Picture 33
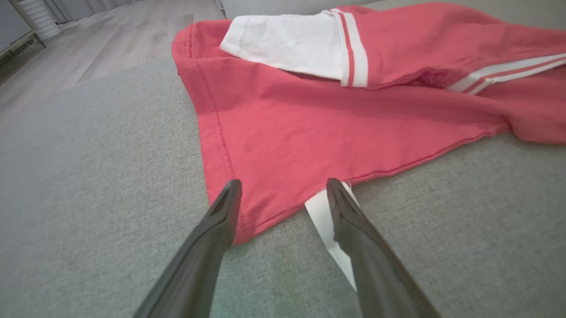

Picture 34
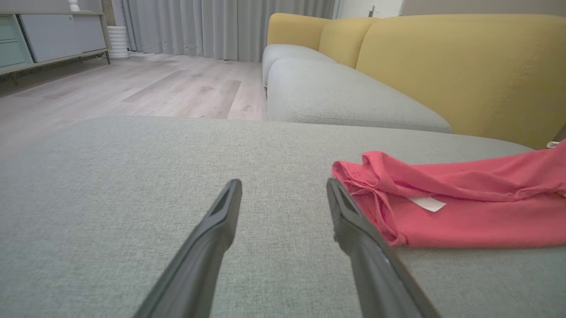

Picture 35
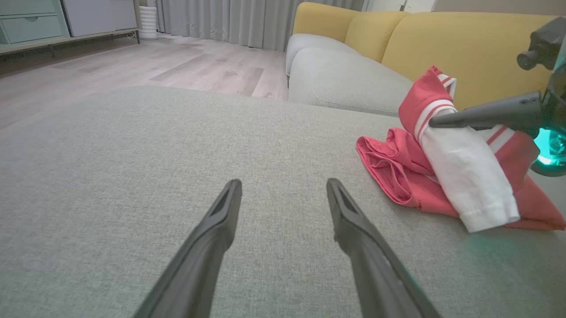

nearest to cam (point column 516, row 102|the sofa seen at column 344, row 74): Point column 516, row 102.
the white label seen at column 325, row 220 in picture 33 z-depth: 4.4 inches.
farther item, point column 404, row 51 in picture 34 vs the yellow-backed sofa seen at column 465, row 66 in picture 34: Point column 404, row 51 in picture 34.
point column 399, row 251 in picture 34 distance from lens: 7.4 inches.
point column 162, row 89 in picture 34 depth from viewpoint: 68.3 inches.
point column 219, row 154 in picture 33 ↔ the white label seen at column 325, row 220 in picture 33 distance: 3.5 inches.
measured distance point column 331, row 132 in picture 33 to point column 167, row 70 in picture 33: 9.3 inches.
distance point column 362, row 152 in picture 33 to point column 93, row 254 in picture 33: 7.1 inches.
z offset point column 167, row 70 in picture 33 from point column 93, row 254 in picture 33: 6.0 inches.
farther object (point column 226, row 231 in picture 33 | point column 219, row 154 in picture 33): Point column 219, row 154 in picture 33.
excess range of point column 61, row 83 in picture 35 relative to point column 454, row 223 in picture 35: 41.4 inches.
